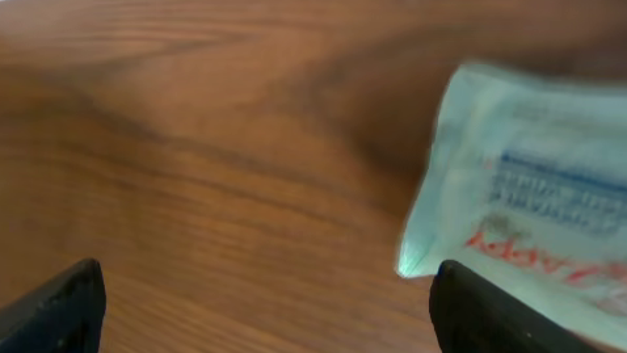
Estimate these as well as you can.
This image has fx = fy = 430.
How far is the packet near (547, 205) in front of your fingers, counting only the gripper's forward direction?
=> 0.05 m.
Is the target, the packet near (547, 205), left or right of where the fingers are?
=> Right.
